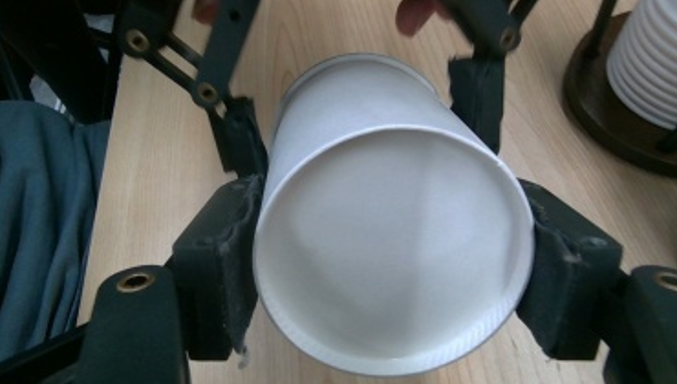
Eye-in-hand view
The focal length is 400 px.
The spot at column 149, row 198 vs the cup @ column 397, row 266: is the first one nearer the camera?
No

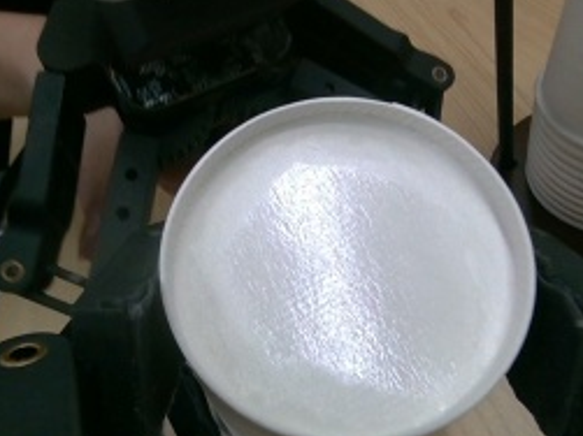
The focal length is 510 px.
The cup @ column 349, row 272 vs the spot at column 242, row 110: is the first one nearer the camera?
Yes

